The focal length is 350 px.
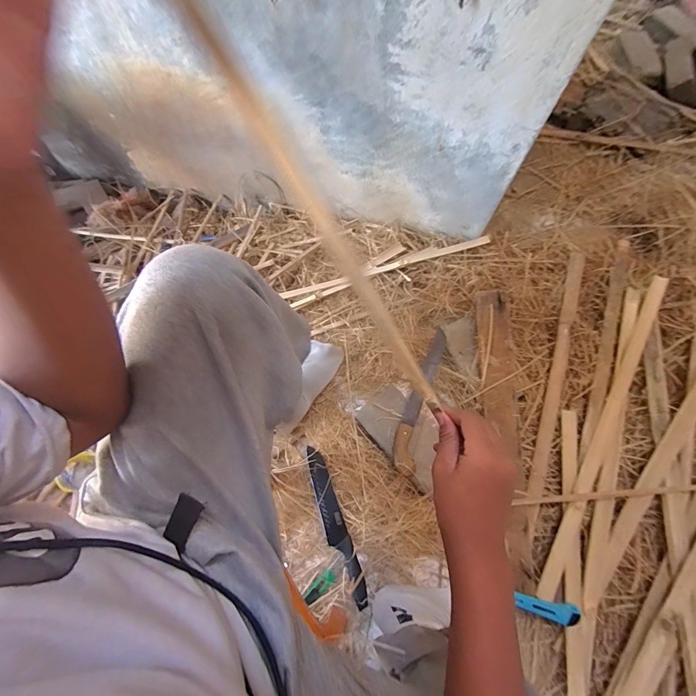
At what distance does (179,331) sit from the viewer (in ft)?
1.081

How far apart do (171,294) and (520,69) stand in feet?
1.890

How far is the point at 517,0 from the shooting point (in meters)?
0.441

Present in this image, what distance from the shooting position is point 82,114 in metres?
0.775

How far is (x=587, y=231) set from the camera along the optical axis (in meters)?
0.920

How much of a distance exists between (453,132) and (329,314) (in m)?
0.432

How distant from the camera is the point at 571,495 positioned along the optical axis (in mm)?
656

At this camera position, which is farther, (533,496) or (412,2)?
(533,496)

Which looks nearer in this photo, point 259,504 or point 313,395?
point 259,504

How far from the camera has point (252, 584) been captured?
349 millimetres

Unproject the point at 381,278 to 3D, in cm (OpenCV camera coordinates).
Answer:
(8.0, -16.5, 83.1)

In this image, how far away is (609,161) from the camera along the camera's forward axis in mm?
1003

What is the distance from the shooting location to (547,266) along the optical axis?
0.837 metres

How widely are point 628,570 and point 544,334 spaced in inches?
18.16

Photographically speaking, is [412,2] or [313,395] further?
[313,395]

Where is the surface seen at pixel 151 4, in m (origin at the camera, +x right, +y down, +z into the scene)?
(-0.301, -0.526, 0.535)

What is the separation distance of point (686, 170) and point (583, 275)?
0.542 metres

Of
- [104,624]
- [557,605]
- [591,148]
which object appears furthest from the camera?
[591,148]

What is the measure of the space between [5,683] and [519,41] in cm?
75.8

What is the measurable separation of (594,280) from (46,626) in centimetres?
99.3

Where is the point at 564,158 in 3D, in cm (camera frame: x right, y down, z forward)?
(63.6, -55.7, 102.7)

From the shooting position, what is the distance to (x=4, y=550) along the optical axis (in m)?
0.206

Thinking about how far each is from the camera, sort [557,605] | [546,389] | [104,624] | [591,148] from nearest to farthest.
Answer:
[104,624] → [557,605] → [546,389] → [591,148]
